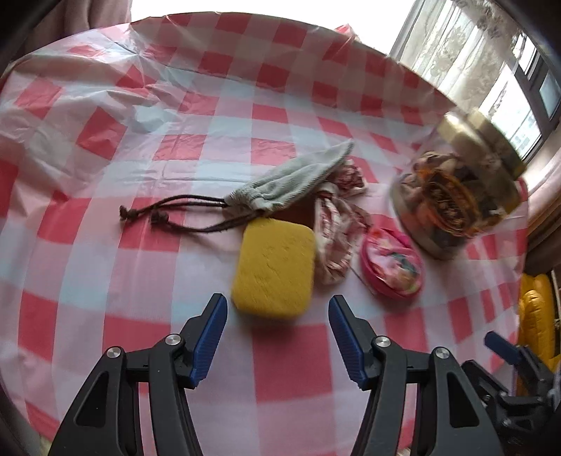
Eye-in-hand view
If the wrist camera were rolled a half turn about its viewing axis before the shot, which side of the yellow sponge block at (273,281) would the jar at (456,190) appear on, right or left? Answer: left
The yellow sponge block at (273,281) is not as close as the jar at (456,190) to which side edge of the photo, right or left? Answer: right
